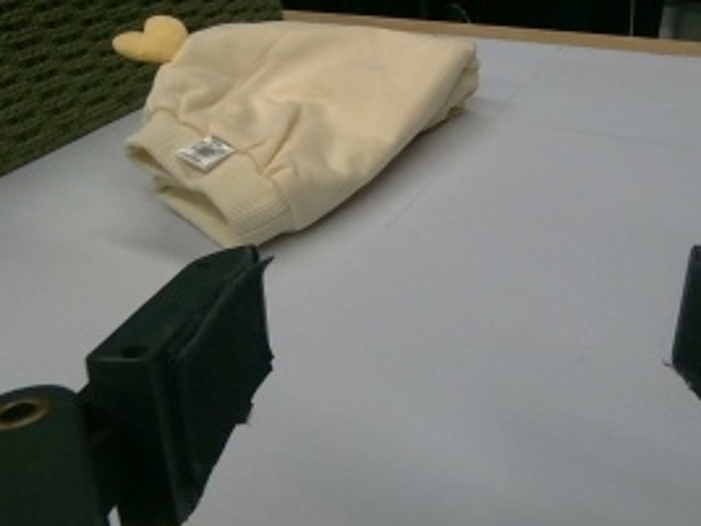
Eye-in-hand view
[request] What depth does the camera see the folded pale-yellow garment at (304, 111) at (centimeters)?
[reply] 32.1 cm
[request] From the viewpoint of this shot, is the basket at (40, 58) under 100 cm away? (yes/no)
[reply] yes
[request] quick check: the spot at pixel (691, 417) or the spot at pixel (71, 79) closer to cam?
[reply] the spot at pixel (691, 417)
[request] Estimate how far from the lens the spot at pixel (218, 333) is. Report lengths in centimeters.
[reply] 8.2 cm
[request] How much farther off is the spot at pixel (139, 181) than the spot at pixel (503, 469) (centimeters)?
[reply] 19.1 cm
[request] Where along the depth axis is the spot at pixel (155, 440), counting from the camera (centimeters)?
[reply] 7.1 cm
